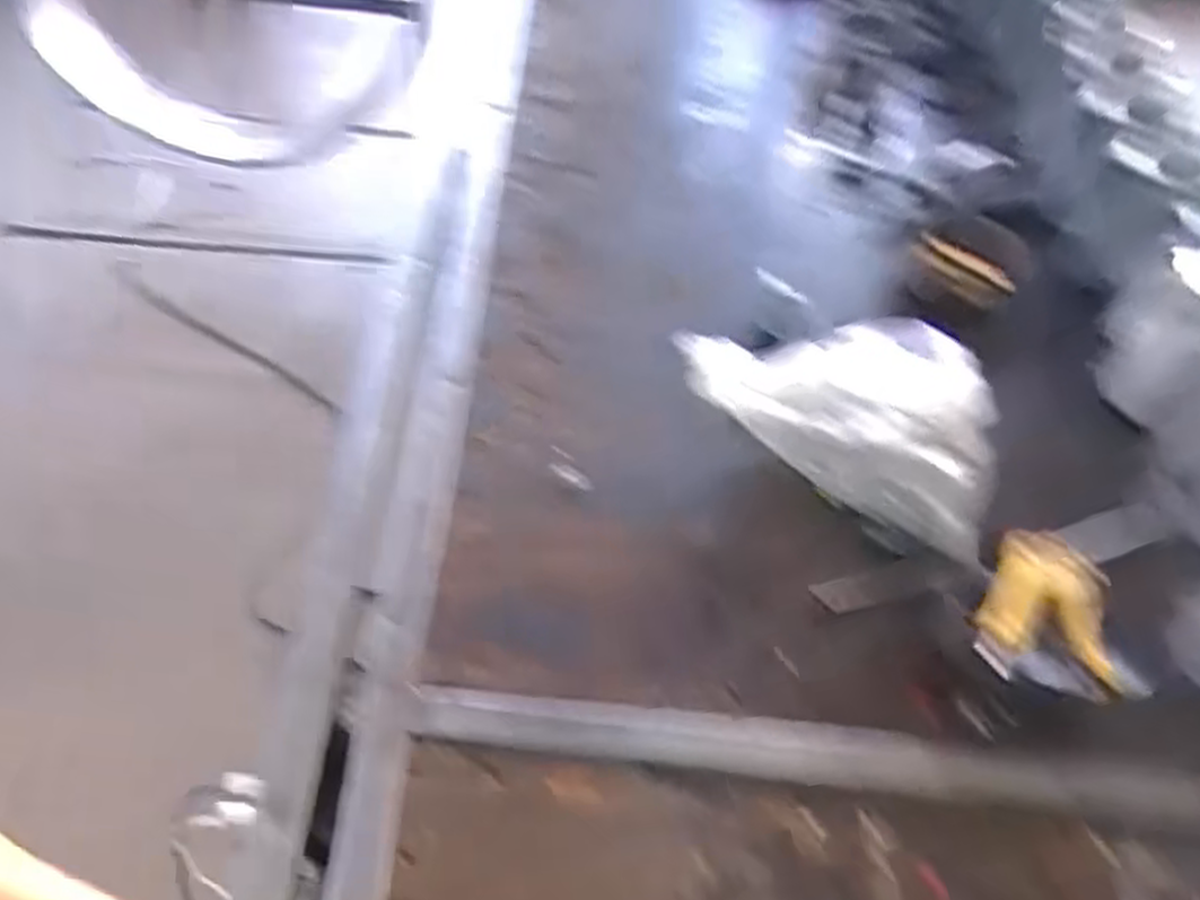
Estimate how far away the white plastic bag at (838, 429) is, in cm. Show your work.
Endpoints: (673, 335), (987, 510)
Real size ≈ 33.3 cm
Size in the image = sqrt((987 - 673)^2 + (510 - 335)^2) = 359 px
Focal length ≈ 890 px
Distance = focal length * real size / size in the image = 890 * 33.3 / 359 = 82.6 cm
